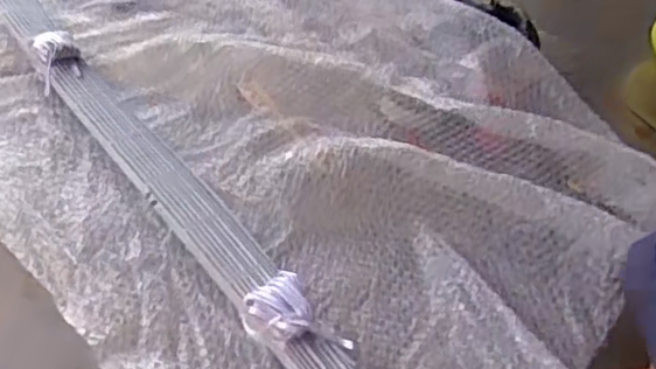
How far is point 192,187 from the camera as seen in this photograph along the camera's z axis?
2.752ft

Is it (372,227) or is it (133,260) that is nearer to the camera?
(133,260)

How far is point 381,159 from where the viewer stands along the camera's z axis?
0.915 meters

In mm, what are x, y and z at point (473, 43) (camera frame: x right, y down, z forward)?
(199, -197, 1076)

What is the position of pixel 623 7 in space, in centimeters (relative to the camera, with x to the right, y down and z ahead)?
(53.3, -32.7, 144.5)

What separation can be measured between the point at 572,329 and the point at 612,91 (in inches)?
29.85

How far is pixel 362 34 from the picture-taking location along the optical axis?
3.730 feet

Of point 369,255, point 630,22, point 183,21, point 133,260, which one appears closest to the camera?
point 133,260

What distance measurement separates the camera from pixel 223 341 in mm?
735

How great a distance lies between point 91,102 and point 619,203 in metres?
0.646

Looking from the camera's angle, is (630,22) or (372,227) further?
(630,22)

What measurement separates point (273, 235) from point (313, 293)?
81 mm

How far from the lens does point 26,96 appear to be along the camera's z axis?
90.1 cm

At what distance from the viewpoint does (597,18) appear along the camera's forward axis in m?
1.429

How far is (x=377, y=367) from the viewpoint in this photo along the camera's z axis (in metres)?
0.761

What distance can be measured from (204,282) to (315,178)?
0.200m

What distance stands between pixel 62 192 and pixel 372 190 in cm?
35.7

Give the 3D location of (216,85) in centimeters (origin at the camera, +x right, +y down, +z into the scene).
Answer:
(-15.0, -13.2, 99.5)

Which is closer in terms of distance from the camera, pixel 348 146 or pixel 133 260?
pixel 133 260

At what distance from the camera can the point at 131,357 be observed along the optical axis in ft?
2.269

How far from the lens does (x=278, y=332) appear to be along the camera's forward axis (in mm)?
709

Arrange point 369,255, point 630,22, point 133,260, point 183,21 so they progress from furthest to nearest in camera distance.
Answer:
point 630,22, point 183,21, point 369,255, point 133,260

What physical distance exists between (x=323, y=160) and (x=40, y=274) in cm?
35.0
